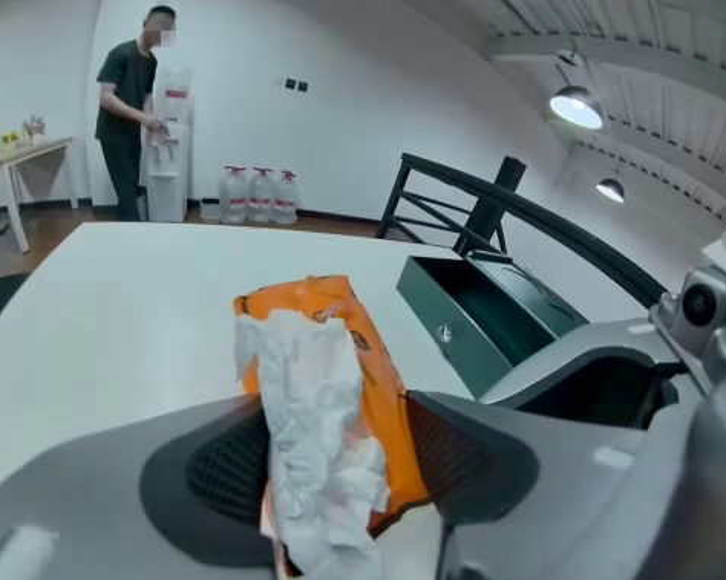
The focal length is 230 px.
[request] Is the crumpled white tissue near (313, 426) less than 0.09 ft from the camera?
[reply] no
[request] What's the camera depth reading for the spot at pixel (305, 87), in feet? Just the number.
[reply] 5.5
[request] Check whether the spot at pixel (218, 241) lies at a greater depth than the spot at pixel (299, 143).
[reply] no
[request] From the camera, how far is the spot at pixel (542, 242), in feet? Just the number.
[reply] 10.6
[request] is the spot at pixel (176, 219) closer than 4 ft to the camera
[reply] no
